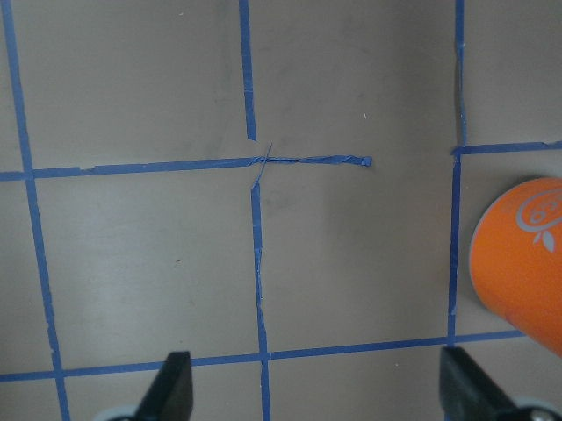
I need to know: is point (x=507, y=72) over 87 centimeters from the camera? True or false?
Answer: false
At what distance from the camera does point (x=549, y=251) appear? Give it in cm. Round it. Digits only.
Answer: 37
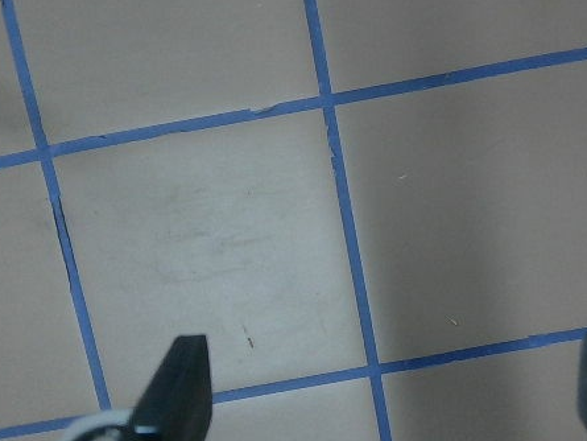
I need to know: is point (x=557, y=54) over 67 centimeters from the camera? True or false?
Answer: false
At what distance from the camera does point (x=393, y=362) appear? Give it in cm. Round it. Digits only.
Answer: 54
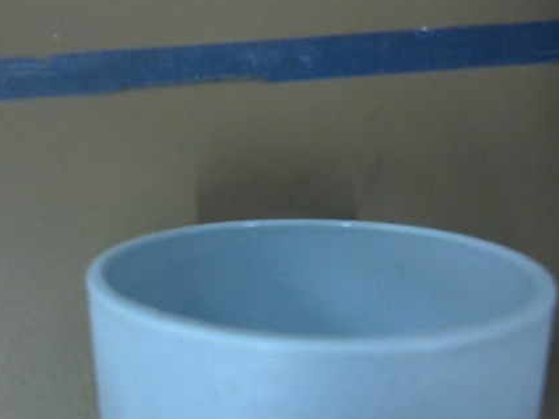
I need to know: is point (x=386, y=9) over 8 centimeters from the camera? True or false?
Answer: true
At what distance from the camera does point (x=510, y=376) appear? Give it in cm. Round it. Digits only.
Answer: 11
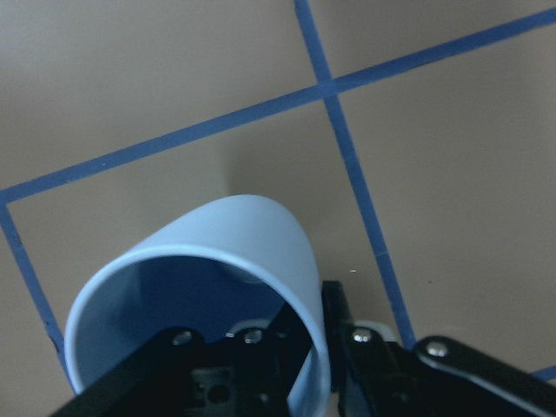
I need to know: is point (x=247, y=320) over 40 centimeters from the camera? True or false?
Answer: false
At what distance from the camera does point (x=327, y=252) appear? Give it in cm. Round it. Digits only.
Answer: 29
